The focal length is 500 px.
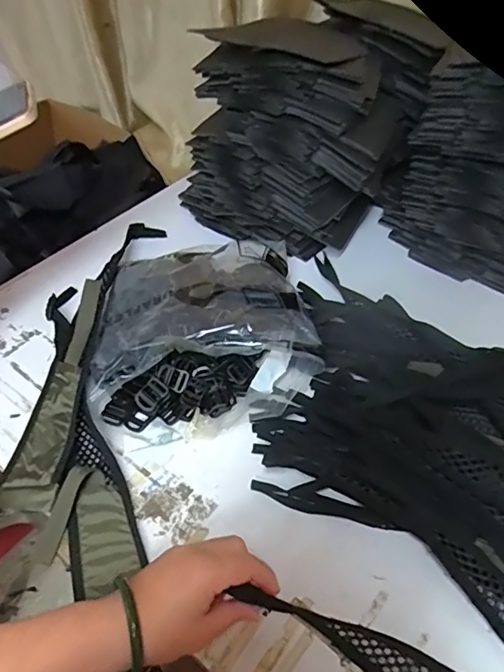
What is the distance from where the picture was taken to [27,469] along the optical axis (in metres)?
0.521

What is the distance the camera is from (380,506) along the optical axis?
48.9 centimetres

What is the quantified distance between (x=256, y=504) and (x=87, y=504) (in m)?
0.168

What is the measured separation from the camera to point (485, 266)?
732 mm

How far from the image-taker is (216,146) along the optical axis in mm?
720

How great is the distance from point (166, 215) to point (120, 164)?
41.5cm

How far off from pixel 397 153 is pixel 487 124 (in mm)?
208

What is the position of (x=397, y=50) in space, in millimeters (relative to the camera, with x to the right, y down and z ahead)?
(205, -402, 715)

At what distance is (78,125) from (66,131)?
0.039 metres

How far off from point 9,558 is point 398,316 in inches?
41.20

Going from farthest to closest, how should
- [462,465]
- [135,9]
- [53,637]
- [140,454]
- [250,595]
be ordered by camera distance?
[135,9] > [140,454] > [462,465] > [250,595] > [53,637]

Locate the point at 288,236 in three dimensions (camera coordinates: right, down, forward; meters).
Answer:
(0.054, -0.146, 0.743)

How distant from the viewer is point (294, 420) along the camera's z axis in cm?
57.2

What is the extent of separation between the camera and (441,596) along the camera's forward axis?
451 millimetres

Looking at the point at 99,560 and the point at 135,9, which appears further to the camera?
the point at 135,9

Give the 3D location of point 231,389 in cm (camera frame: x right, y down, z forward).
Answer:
(-2.4, 6.2, 58.0)

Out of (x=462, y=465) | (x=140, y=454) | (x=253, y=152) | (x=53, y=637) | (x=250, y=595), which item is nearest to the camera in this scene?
(x=53, y=637)

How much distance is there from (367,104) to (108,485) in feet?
1.785

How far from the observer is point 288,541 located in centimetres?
48.4

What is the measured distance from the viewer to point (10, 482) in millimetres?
514

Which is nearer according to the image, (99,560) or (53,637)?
(53,637)

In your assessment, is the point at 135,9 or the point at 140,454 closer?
the point at 140,454

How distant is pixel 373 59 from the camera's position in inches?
27.02
